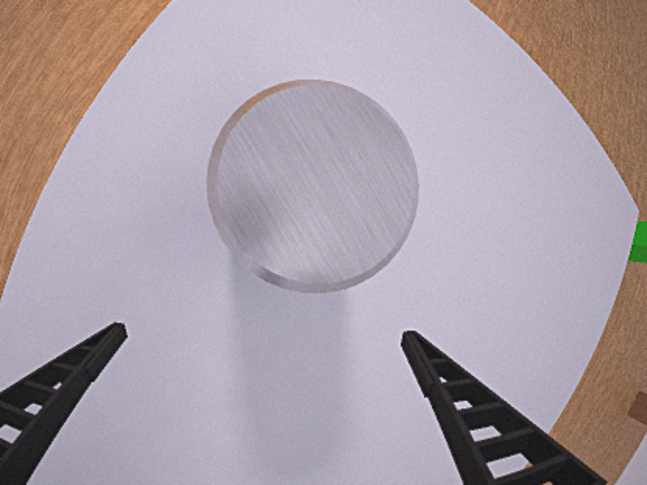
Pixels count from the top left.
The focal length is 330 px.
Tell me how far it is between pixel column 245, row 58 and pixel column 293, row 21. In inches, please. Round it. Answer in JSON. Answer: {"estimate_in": 2}
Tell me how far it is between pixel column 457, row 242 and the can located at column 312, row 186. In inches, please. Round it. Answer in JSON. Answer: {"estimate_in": 7}
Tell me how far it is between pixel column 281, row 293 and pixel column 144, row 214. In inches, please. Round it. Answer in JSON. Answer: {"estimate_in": 4}
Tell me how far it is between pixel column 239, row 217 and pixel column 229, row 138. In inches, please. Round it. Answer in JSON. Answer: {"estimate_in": 1}
